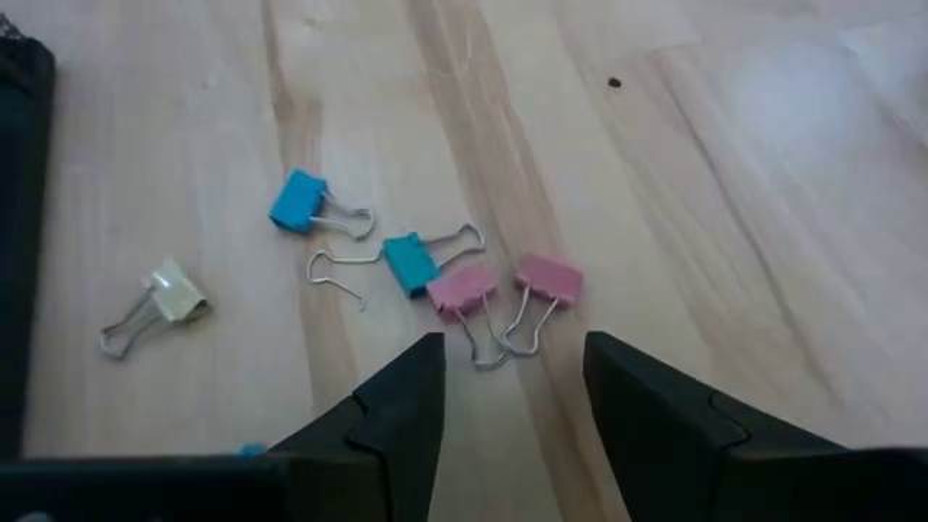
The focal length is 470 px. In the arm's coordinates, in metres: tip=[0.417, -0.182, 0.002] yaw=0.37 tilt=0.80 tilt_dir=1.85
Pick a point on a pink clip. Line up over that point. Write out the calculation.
Pink clip: pixel (553, 280)
Where the gripper would land: (507, 354)
Error right in the picture: about 0.012 m
Error up in the picture: about 0.019 m
Picture right, in the arm's axes = (cos(yaw), sin(yaw)) = (cos(0.37), sin(0.37)) = (0.932, 0.362)
Picture up, in the arm's axes = (-sin(yaw), cos(yaw)) = (-0.362, 0.932)
Move = error right * picture right + error up * picture up = 0.012 * (0.932, 0.362) + 0.019 * (-0.362, 0.932) = (0.004, 0.022) m
Goal = tip + move = (0.417, -0.182) + (0.004, 0.022) = (0.421, -0.160) m
Length of the move = sqrt(0.004^2 + 0.022^2) = 0.022 m
Lined up before moving (within 0.02 m)? 0.022 >= 0.02, so no
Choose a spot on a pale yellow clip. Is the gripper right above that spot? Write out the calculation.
Pale yellow clip: pixel (176, 296)
Where the gripper would land: (507, 354)
Error right in the picture: about -0.083 m
Error up in the picture: about 0.014 m
Picture right, in the arm's axes = (cos(yaw), sin(yaw)) = (cos(0.37), sin(0.37)) = (0.932, 0.362)
Picture up, in the arm's axes = (-sin(yaw), cos(yaw)) = (-0.362, 0.932)
Move = error right * picture right + error up * picture up = -0.083 * (0.932, 0.362) + 0.014 * (-0.362, 0.932) = (-0.082, -0.017) m
Goal = tip + move = (0.417, -0.182) + (-0.082, -0.017) = (0.335, -0.199) m
Length of the move = sqrt((-0.082)^2 + (-0.017)^2) = 0.084 m
Lined up (within 0.02 m)? 0.084 >= 0.02, so no
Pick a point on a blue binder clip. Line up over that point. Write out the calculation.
Blue binder clip: pixel (305, 195)
Where the gripper would land: (507, 354)
Error right in the picture: about -0.053 m
Error up in the picture: about 0.042 m
Picture right, in the arm's axes = (cos(yaw), sin(yaw)) = (cos(0.37), sin(0.37)) = (0.932, 0.362)
Picture up, in the arm's axes = (-sin(yaw), cos(yaw)) = (-0.362, 0.932)
Move = error right * picture right + error up * picture up = -0.053 * (0.932, 0.362) + 0.042 * (-0.362, 0.932) = (-0.065, 0.020) m
Goal = tip + move = (0.417, -0.182) + (-0.065, 0.020) = (0.352, -0.162) m
Length of the move = sqrt((-0.065)^2 + 0.020^2) = 0.068 m
Lined up before moving (within 0.02 m)? 0.068 >= 0.02, so no
